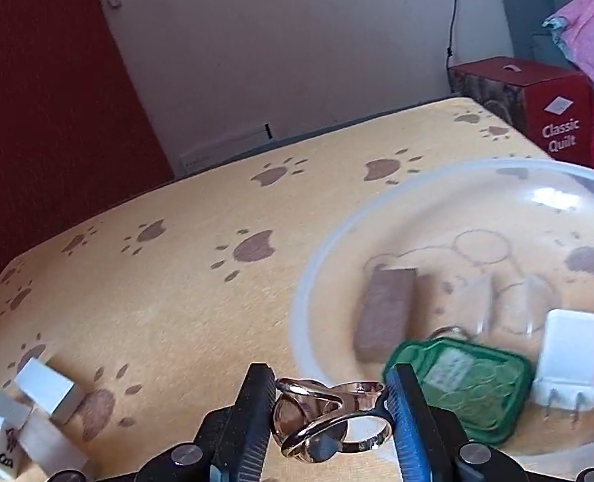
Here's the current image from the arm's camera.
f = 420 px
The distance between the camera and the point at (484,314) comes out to 206 millimeters.
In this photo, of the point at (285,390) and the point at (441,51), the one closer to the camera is the point at (285,390).
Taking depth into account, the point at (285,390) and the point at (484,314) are 141 millimeters apart.
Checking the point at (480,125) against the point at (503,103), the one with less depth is the point at (480,125).
